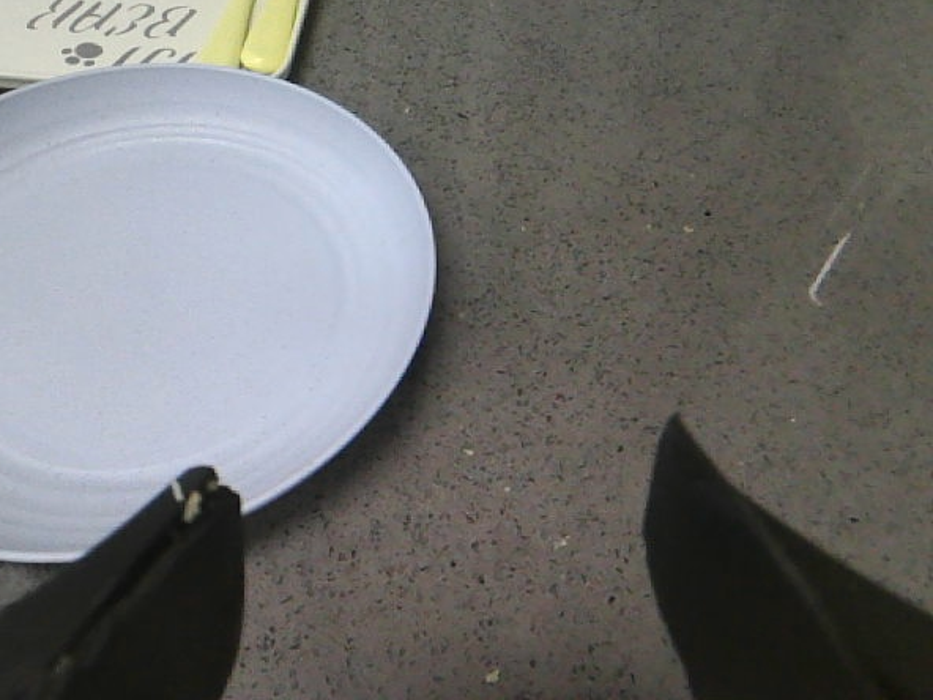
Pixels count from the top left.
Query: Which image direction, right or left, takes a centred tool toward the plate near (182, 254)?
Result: Left.
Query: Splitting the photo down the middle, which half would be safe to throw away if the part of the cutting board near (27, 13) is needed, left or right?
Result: Right.
